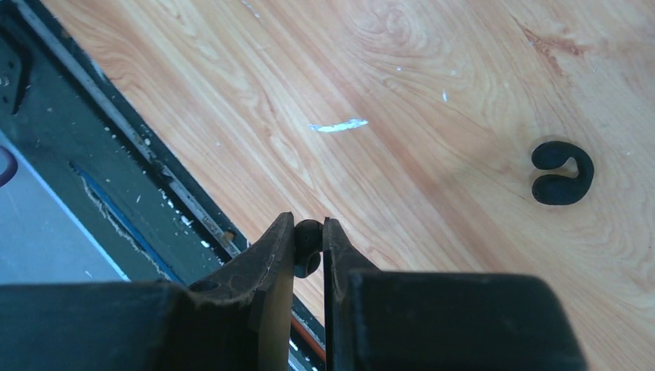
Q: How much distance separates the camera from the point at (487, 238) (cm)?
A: around 17.0 cm
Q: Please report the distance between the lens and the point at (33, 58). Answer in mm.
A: around 268 mm
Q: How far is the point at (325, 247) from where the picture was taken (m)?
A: around 0.102 m
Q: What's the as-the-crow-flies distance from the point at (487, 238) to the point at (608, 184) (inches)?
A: around 2.1 in
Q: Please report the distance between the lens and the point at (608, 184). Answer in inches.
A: around 5.6 in
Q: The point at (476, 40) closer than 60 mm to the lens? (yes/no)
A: no
